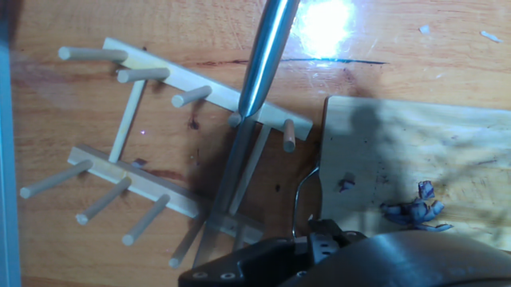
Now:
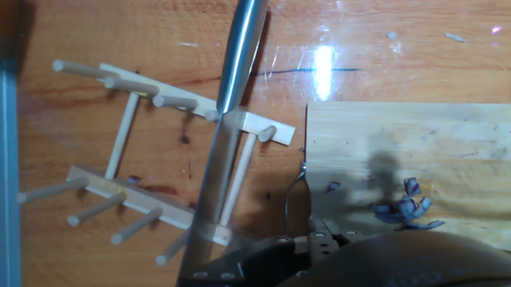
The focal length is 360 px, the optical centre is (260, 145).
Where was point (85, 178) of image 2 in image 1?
[88, 161]
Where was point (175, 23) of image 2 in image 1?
out of view
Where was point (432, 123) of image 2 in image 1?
[455, 128]
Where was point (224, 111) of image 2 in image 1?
[247, 114]
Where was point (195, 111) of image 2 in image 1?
[207, 98]
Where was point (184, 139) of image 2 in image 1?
[194, 125]
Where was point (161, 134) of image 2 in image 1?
[169, 117]
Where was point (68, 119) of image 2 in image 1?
[68, 95]
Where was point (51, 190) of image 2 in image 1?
[55, 179]
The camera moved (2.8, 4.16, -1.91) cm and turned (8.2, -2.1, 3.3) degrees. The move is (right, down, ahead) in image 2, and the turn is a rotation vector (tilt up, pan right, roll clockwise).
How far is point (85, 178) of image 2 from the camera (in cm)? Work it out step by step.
Same point in image 1: (88, 161)
Lens distortion: small
With the camera's turn undone = (88, 161) rotated by (-8.2, 2.1, -3.3) degrees = (104, 222)
Disparity in y = 222 - 178 = 44 px
Pixels from centre = 222 - 145 = 77 px
Depth = (focal length * move down - pixels from centre * move ahead) / disparity = (360 * 4.16 - 77 * (-1.91)) / 44 = (1497.6 - (-147.07)) / 44 = 1644.67 / 44 = 37.4 cm
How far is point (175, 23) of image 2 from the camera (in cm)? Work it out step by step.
Same point in image 1: out of view, so can't triangulate
Estimated depth ~ 38.3 cm
